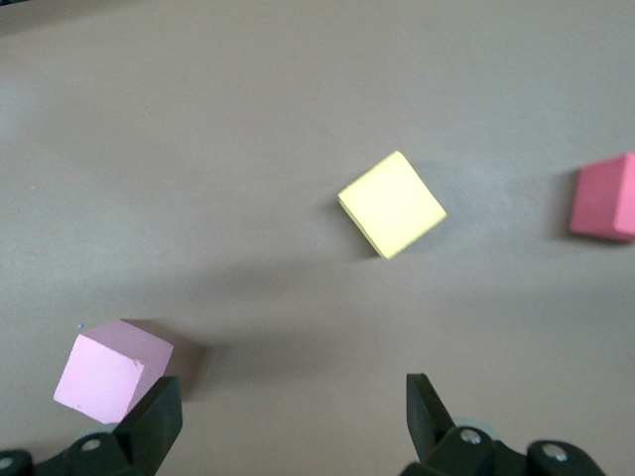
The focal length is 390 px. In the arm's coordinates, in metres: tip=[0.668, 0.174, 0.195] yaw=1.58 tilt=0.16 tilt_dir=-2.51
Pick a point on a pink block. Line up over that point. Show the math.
Pink block: at (117, 361)
Spot straight below the gripper: (326, 305)
Error right in the picture: about -0.170 m
Error up in the picture: about -0.038 m
Picture right, in the arm's axes = (cos(yaw), sin(yaw)) = (cos(1.58), sin(1.58)) = (-0.009, 1.000)
Picture up, in the arm's axes = (-sin(yaw), cos(yaw)) = (-1.000, -0.009)
Move = error right * picture right + error up * picture up = -0.170 * (-0.009, 1.000) + (-0.038) * (-1.000, -0.009) = (0.040, -0.170) m
Target = tip + move = (0.668, 0.174) + (0.040, -0.170) = (0.708, 0.004) m
Distance to move = sqrt(0.040^2 + (-0.170)^2) = 0.175 m
Lined up before moving (within 0.02 m)? 0.175 >= 0.02, so no
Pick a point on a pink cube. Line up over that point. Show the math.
Pink cube: at (605, 193)
Spot straight below the gripper: (326, 305)
Error right in the picture: about 0.229 m
Error up in the picture: about 0.096 m
Picture right, in the arm's axes = (cos(yaw), sin(yaw)) = (cos(1.58), sin(1.58)) = (-0.009, 1.000)
Picture up, in the arm's axes = (-sin(yaw), cos(yaw)) = (-1.000, -0.009)
Move = error right * picture right + error up * picture up = 0.229 * (-0.009, 1.000) + 0.096 * (-1.000, -0.009) = (-0.098, 0.228) m
Target = tip + move = (0.668, 0.174) + (-0.098, 0.228) = (0.570, 0.402) m
Distance to move = sqrt((-0.098)^2 + 0.228^2) = 0.248 m
Lined up before moving (within 0.02 m)? 0.248 >= 0.02, so no
